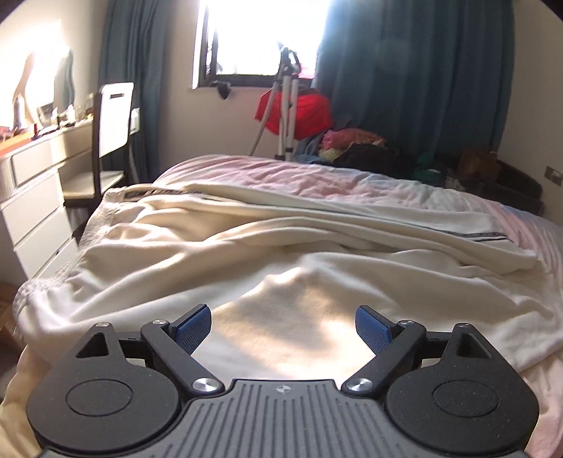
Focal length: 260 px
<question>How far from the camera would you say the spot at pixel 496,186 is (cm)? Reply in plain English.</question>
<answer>In camera coordinates, the spot at pixel 496,186 has a depth of 104.6 cm.</answer>
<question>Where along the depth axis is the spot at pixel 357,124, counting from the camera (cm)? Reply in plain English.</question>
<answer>The depth of the spot at pixel 357,124 is 150.9 cm.</answer>
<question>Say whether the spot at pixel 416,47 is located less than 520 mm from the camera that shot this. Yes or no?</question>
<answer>no</answer>
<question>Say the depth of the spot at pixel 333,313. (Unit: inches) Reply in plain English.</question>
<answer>The spot at pixel 333,313 has a depth from the camera of 10.8 in.</answer>
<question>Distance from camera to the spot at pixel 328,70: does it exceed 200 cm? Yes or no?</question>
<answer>no</answer>
